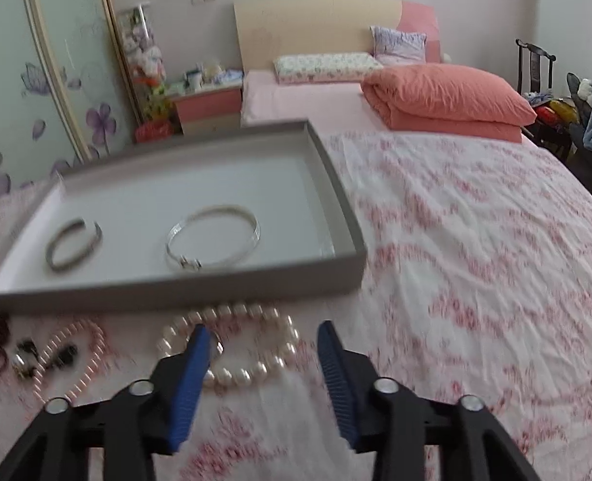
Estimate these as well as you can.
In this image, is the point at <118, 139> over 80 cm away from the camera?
Yes
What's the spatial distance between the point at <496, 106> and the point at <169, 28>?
Around 201.3 cm, point to point.
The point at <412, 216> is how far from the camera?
Somewhere near 23.1 cm.
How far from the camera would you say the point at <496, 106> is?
I'd say 89.3 cm.
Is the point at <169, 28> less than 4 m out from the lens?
Yes
